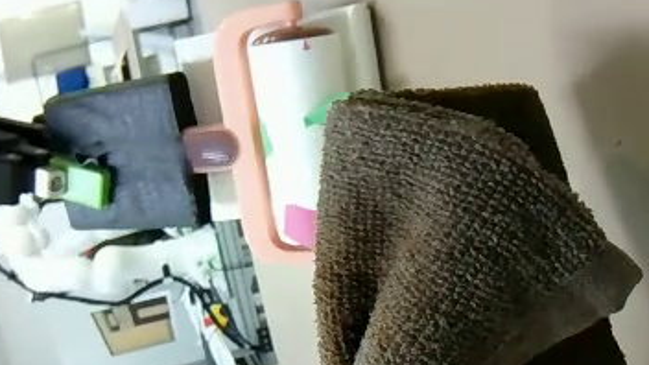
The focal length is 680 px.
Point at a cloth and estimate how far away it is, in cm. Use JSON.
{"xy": [476, 282], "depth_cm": 12.7}
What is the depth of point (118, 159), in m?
0.356
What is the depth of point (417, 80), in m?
0.307
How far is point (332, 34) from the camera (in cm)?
31.0
